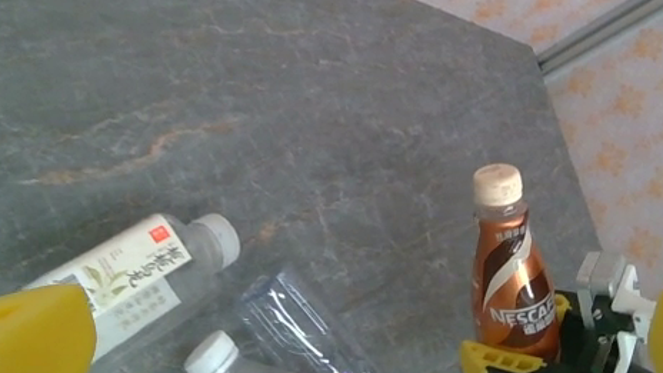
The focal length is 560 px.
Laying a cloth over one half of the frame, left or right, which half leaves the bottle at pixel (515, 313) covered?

right

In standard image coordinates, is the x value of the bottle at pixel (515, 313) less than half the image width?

no

